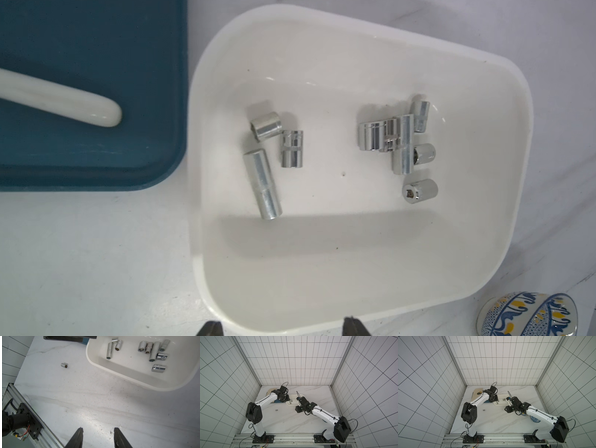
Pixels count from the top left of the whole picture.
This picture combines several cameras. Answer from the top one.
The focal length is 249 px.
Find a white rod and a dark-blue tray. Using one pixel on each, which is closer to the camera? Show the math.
White rod: at (17, 88), depth ≈ 12.5 cm
Dark-blue tray: at (62, 137), depth ≈ 14.5 cm
Depths: 12.5 < 14.5
Answer: white rod
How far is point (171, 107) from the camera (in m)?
0.16
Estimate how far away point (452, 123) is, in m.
0.23
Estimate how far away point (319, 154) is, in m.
0.20
